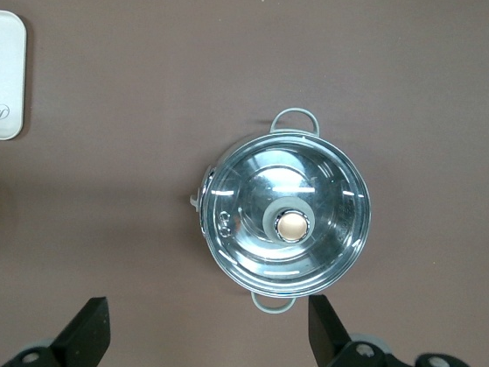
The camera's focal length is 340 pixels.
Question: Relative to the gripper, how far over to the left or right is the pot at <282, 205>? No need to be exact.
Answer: 0.08 metres to the right, roughly.

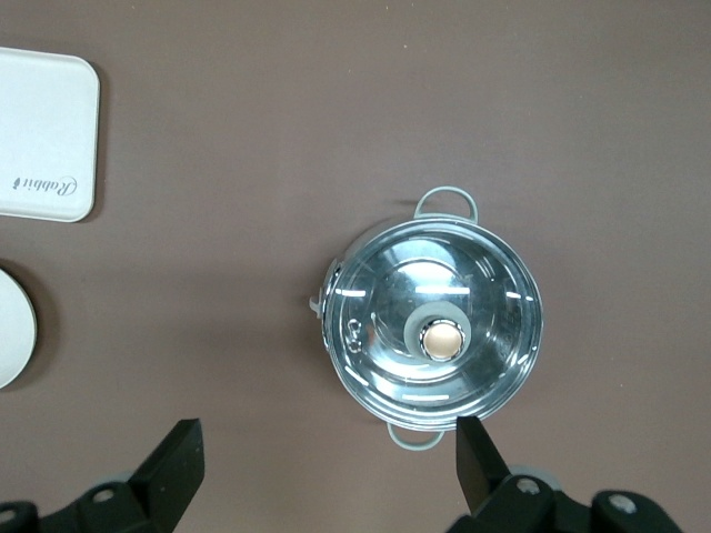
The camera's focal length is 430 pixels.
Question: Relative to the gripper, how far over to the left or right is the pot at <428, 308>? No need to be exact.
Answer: 0.09 metres to the right, roughly.

